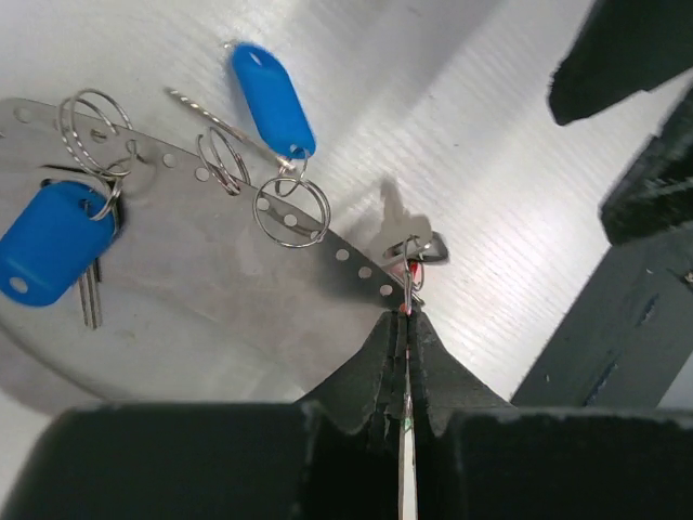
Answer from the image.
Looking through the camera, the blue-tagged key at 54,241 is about 14 cm away.
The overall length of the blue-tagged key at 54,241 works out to 4 cm.
